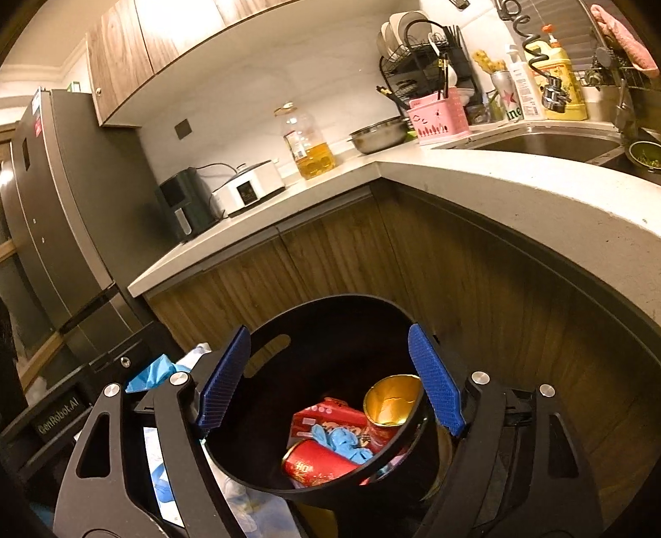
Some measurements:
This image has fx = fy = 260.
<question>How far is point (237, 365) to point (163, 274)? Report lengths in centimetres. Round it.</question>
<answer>About 84 cm.</answer>
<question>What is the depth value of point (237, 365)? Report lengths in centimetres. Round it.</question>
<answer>About 10 cm.</answer>
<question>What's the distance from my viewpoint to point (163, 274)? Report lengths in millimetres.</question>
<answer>About 745 mm.</answer>
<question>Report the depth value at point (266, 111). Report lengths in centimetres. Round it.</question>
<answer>About 104 cm.</answer>
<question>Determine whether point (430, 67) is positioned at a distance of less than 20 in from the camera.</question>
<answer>No.</answer>
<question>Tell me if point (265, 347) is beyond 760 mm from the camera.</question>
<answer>No.</answer>
